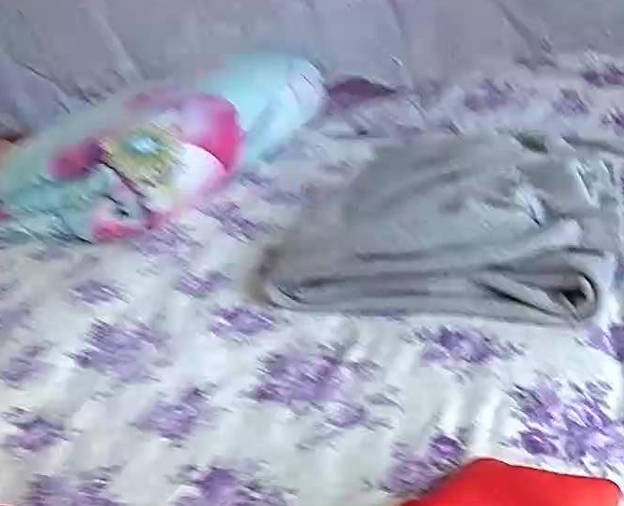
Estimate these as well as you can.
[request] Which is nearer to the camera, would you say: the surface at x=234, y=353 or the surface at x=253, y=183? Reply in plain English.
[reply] It's the surface at x=234, y=353.
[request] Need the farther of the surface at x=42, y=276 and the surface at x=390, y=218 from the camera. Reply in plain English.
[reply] It's the surface at x=42, y=276.
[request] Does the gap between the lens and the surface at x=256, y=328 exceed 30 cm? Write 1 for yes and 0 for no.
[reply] 1
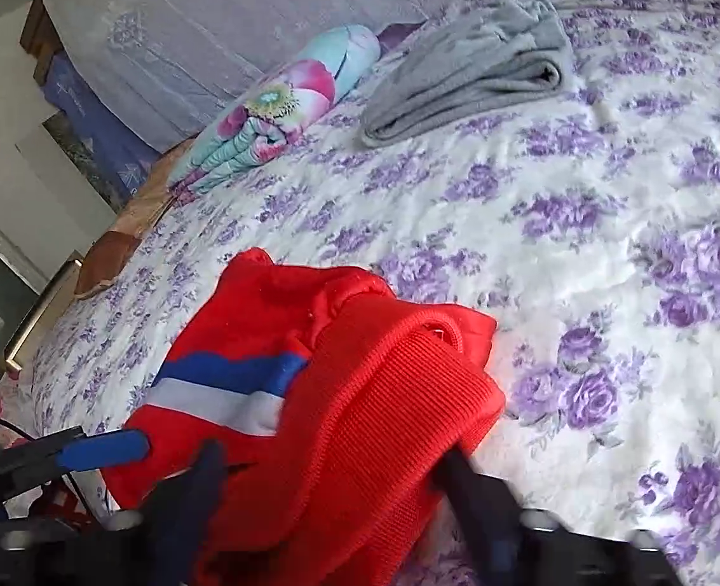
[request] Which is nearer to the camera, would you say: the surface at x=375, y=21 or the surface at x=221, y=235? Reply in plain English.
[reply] It's the surface at x=221, y=235.
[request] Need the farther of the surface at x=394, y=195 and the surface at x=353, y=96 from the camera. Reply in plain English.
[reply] It's the surface at x=353, y=96.
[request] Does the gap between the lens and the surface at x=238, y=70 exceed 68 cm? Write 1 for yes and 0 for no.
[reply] 1
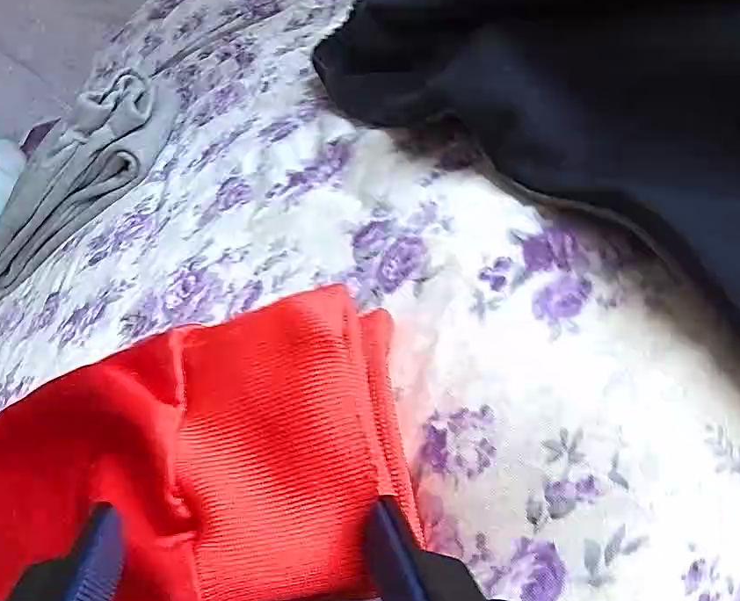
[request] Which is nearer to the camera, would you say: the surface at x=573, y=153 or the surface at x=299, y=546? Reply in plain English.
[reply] It's the surface at x=299, y=546.
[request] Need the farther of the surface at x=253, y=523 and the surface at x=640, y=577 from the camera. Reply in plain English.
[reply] It's the surface at x=253, y=523.
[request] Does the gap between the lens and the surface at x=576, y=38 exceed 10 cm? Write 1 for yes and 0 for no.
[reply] 1
